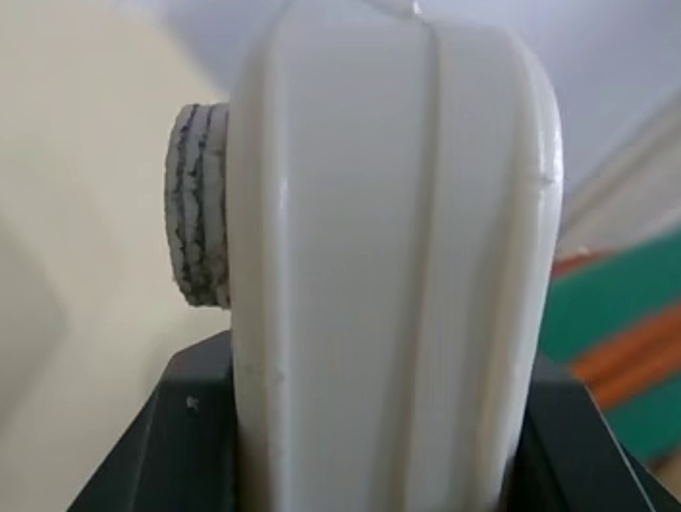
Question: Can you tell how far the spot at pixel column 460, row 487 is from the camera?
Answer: Close to 66mm.

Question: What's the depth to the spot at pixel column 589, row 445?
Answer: About 68mm from the camera.

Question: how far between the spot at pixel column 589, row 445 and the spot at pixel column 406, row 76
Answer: ~36mm

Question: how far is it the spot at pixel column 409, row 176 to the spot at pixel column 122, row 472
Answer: My estimate is 35mm.

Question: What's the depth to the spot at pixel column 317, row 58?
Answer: About 68mm.

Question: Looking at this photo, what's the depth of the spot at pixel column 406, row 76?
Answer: It's roughly 68mm from the lens.

